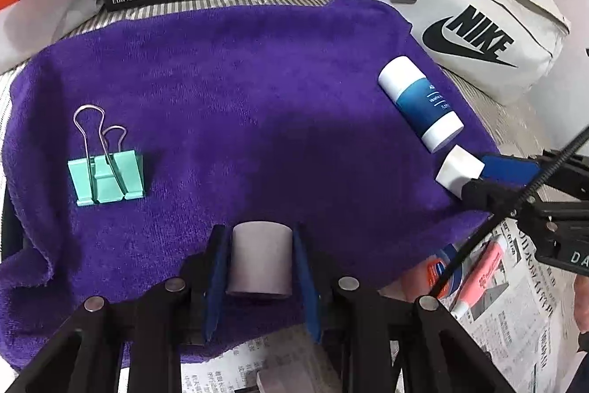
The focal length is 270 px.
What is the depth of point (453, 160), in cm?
15.2
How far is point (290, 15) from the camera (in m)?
0.203
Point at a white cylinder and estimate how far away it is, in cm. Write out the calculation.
Position in the image: (260, 258)
Edges: (230, 257), (291, 261)
Span in pixels = √((291 − 230)² + (261 − 257)²) = 61 px
Actual span ≈ 2.4 cm
Depth = focal length × actual span / span in pixels = 270 × 2.4 / 61 = 10.6 cm
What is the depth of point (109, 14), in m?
0.233
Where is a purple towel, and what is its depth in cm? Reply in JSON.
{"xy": [253, 112], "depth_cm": 17.8}
